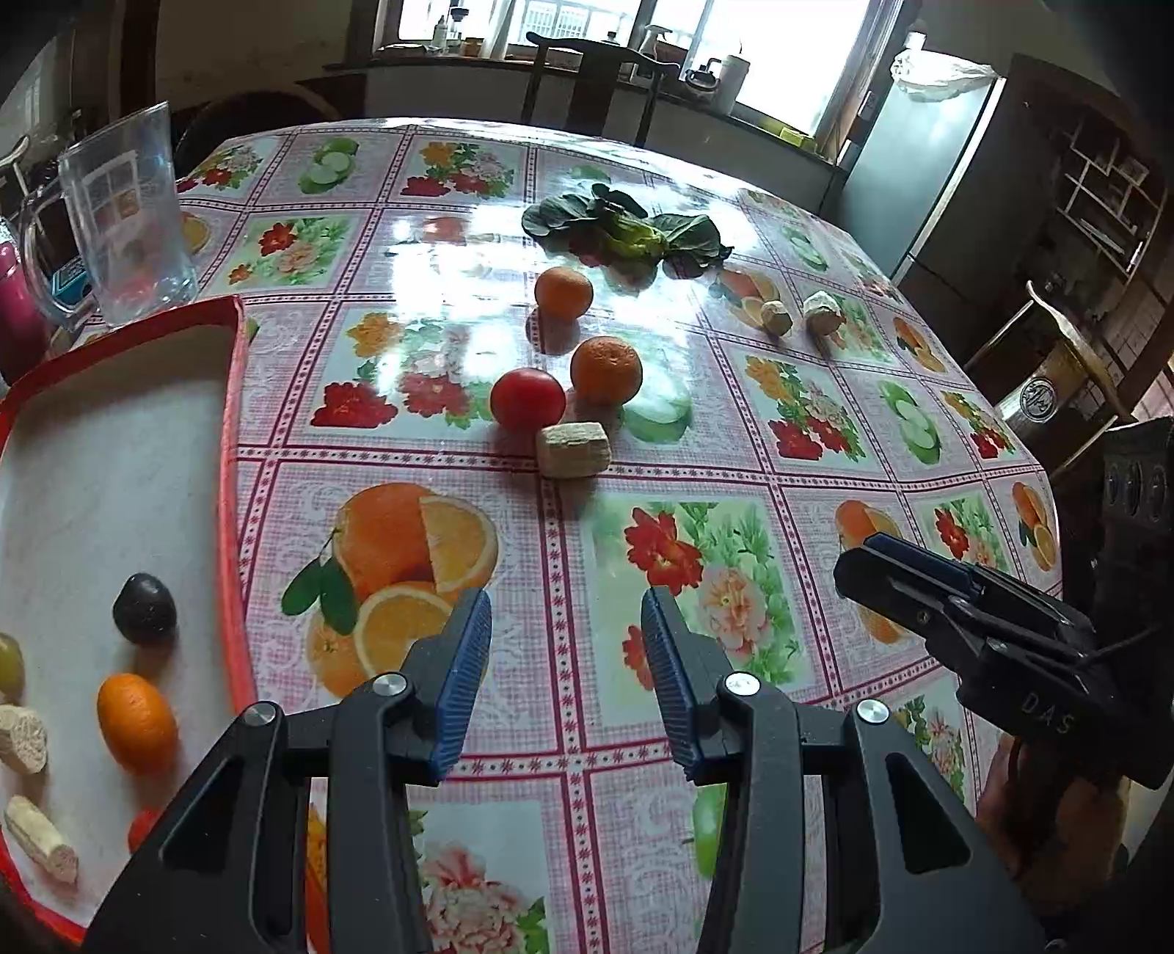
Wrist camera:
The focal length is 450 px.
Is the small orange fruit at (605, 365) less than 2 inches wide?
Yes
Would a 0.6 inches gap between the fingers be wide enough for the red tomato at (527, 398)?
No
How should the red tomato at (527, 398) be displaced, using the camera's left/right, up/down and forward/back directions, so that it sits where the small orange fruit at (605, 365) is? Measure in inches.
Right: 1.4 inches, up: 0.8 inches, forward: 0.8 inches
